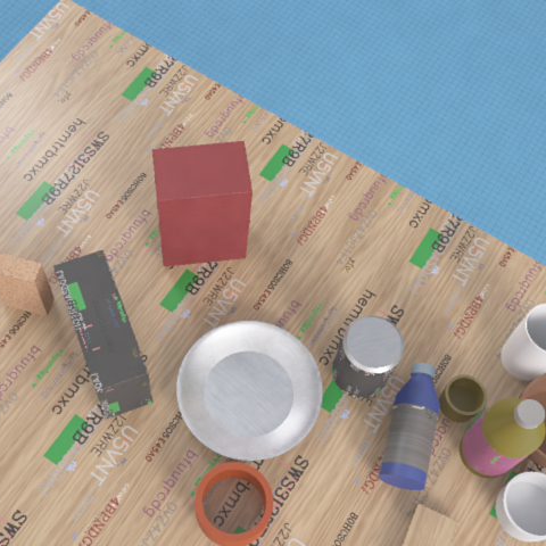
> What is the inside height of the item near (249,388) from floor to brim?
2.1cm
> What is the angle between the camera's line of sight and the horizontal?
64°
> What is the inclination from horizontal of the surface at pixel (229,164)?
0°
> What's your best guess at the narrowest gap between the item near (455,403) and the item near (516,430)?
0.9cm
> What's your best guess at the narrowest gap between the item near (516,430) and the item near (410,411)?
3.8cm
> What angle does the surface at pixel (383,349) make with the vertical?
90°
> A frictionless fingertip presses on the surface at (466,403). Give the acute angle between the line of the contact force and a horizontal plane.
90°
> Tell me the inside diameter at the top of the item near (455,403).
4.5cm
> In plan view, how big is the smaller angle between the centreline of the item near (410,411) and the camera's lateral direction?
75°
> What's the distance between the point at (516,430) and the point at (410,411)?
14.3cm
